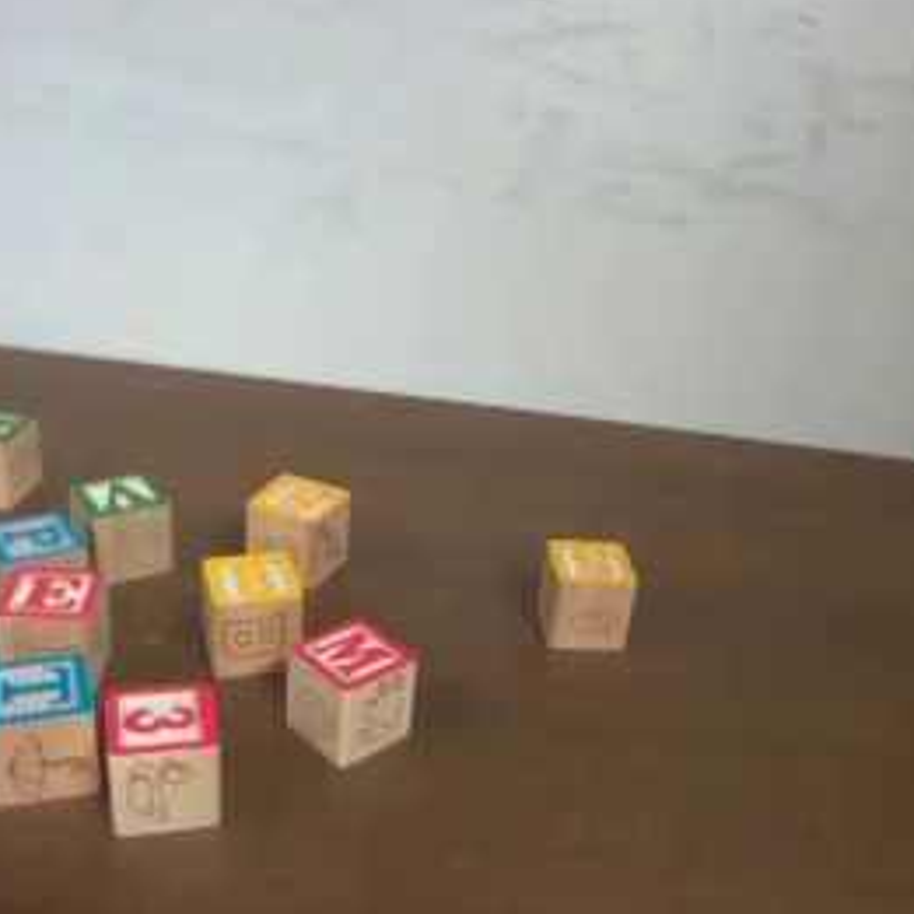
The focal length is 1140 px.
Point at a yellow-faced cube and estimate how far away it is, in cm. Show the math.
Location: (295, 509)
Edges: (248, 516), (349, 544)
Span in pixels = √((349 − 248)² + (544 − 516)²) = 105 px
Actual span ≈ 4.2 cm
Depth = focal length × actual span / span in pixels = 1140 × 4.2 / 105 = 45.6 cm
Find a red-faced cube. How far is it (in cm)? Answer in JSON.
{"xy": [47, 618], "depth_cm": 36.2}
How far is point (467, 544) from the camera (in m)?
0.493
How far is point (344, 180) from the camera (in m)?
0.568
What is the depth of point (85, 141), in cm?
56.1
